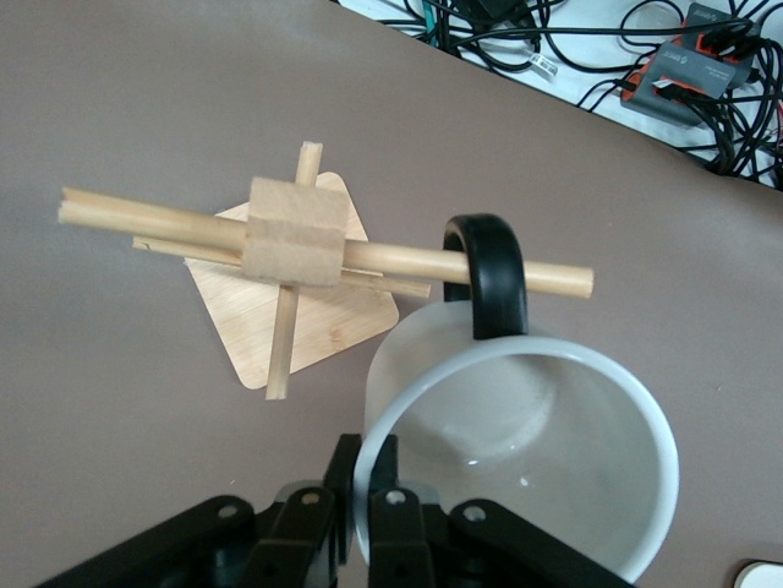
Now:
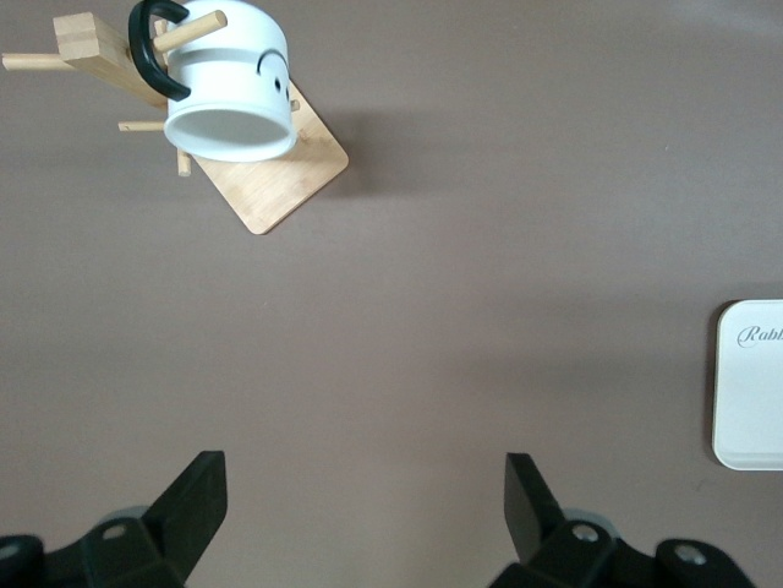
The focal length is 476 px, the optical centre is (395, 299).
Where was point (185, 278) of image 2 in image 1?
[115, 427]
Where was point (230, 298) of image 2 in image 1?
[180, 469]
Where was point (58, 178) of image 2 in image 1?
out of view
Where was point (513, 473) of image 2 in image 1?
on the gripper
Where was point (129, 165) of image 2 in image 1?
[72, 242]
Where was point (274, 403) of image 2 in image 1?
out of view
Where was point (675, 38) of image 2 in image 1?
[743, 282]
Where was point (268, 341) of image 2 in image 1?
hidden
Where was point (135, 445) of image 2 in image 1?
out of view
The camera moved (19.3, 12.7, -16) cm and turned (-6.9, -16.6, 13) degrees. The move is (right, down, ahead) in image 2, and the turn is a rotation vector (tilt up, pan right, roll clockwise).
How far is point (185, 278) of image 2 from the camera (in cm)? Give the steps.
Match in image 1: (115, 427)
Lens distortion: small
With the camera's turn undone = (115, 427) rotated by (6.9, 16.6, -13) degrees = (306, 394)
Parallax in x = 306 - 185 = 121 px
Pixels from centre = 306 - 395 = -89 px
Depth = (focal length * move right - pixels from centre * move ahead) / parallax = (476 * 19.3 - (-89) * (-16)) / 121 = (9186.8 - 1424) / 121 = 7762.8 / 121 = 64.2 cm
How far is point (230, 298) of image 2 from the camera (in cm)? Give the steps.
Match in image 1: (180, 469)
Lens distortion: small
With the camera's turn undone = (180, 469) rotated by (6.9, 16.6, -13) degrees = (366, 422)
Parallax in x = 366 - 230 = 136 px
Pixels from centre = 366 - 395 = -29 px
Depth = (focal length * move right - pixels from centre * move ahead) / parallax = (476 * 19.3 - (-29) * (-16)) / 136 = (9186.8 - 464) / 136 = 8722.8 / 136 = 64.1 cm
